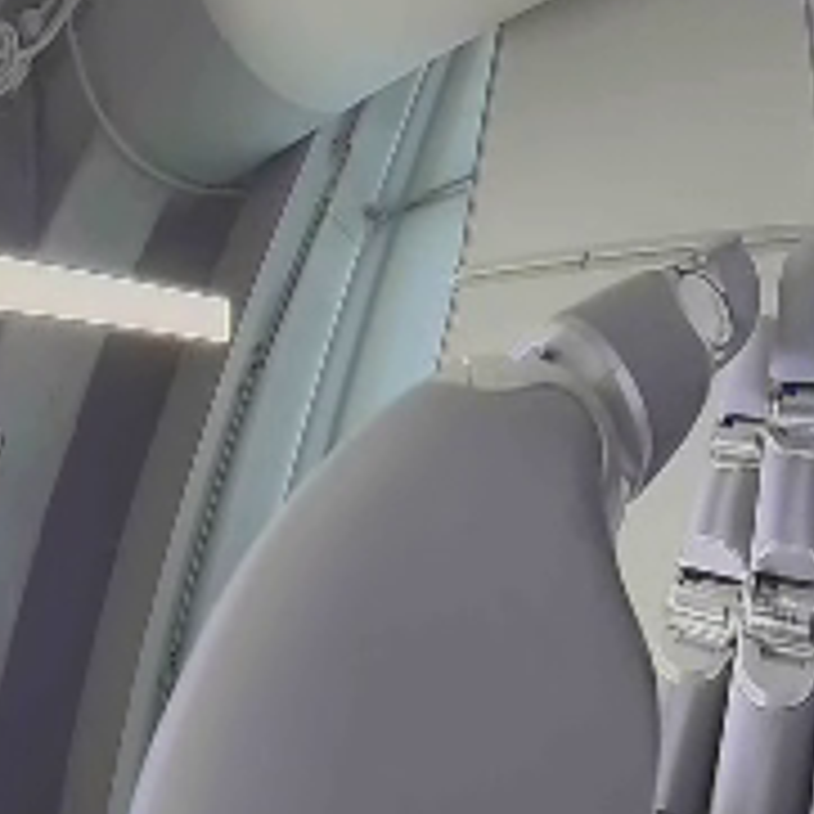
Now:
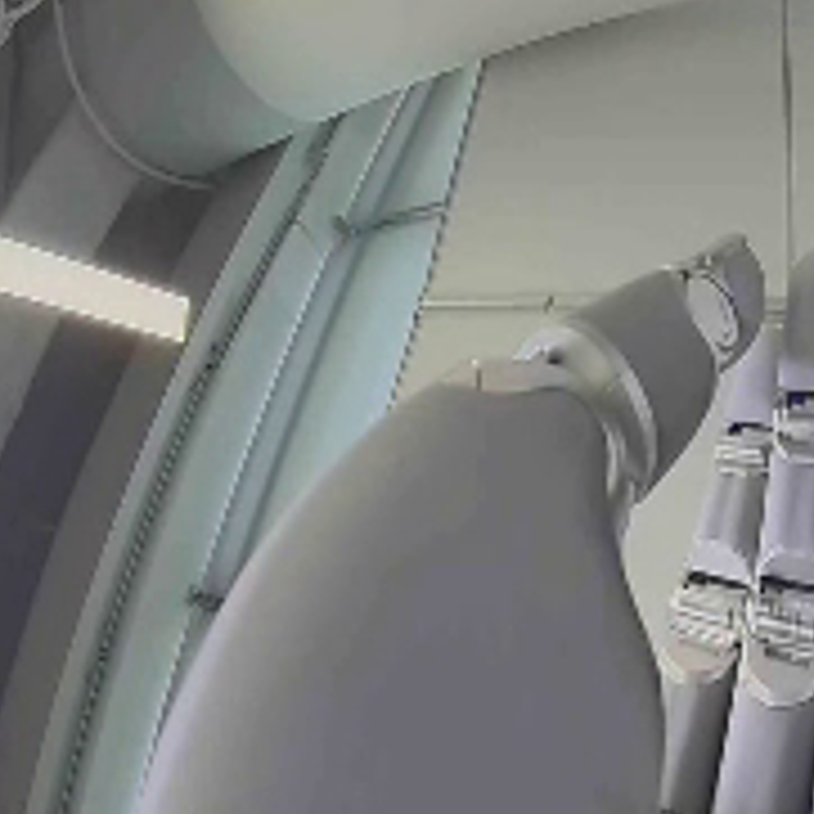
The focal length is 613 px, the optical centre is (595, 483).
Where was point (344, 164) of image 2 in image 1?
[369, 149]
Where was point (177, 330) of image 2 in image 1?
[221, 332]
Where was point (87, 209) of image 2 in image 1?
[122, 227]
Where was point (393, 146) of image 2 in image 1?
[417, 125]
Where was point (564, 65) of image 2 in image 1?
[582, 21]
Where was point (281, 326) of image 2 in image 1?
[322, 317]
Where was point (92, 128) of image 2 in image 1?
[118, 150]
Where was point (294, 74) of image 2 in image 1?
[312, 68]
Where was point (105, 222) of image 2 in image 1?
[141, 238]
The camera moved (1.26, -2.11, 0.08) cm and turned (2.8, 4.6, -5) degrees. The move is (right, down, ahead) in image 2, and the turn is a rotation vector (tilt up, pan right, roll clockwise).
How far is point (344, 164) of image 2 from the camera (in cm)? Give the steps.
Match in image 1: (369, 149)
Lens distortion: too large to triangulate
Depth by eye ≈ 205.1 cm
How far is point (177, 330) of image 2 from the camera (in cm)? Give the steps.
Match in image 1: (221, 332)
Lens distortion: too large to triangulate
Depth by eye ≈ 119.7 cm
